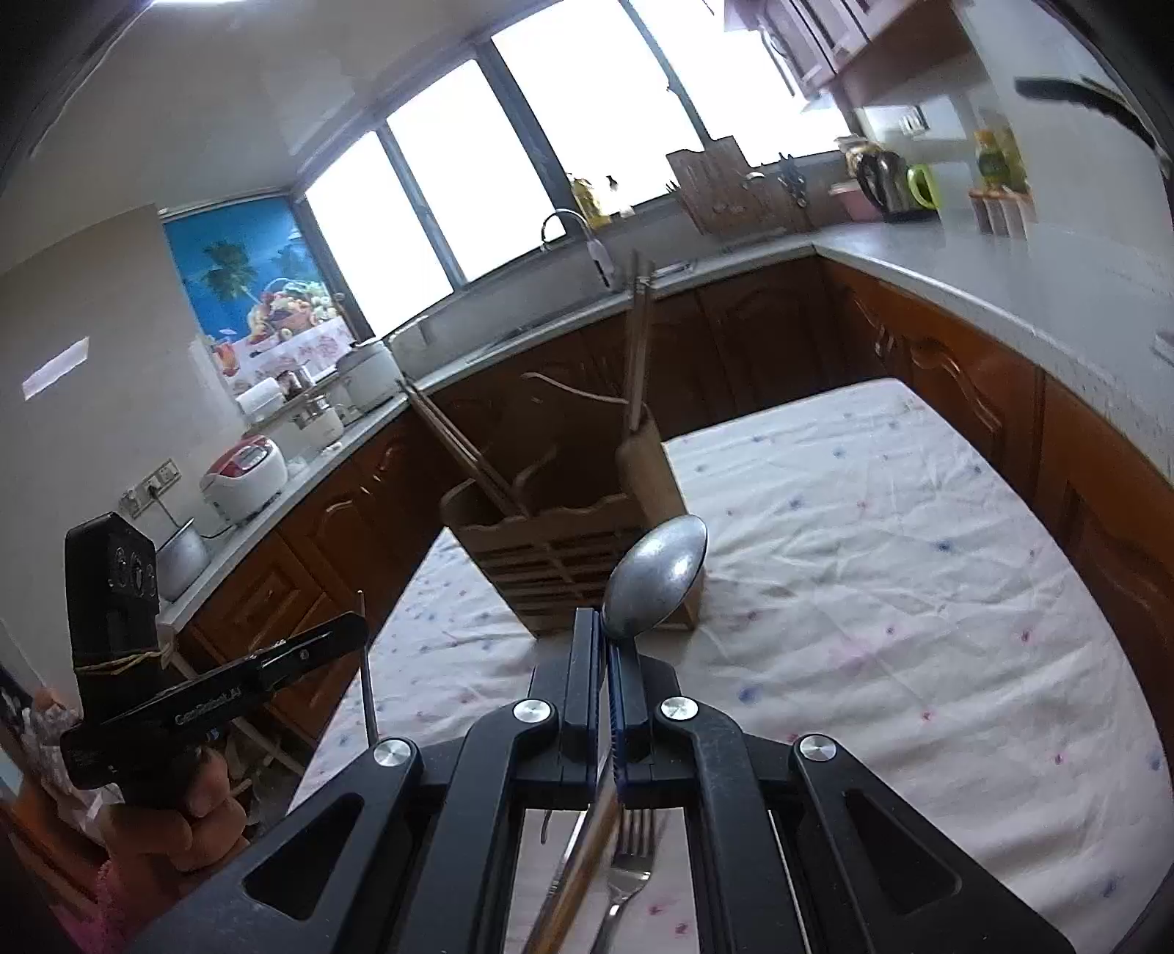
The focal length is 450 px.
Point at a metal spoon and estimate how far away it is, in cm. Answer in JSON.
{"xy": [657, 577], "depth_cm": 10.1}
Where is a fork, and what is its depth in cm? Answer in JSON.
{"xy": [624, 874], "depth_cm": 15.9}
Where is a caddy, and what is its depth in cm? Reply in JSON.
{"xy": [558, 544], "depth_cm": 26.6}
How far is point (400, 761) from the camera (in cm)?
6.1
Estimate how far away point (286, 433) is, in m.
1.35
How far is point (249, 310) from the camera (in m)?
1.38
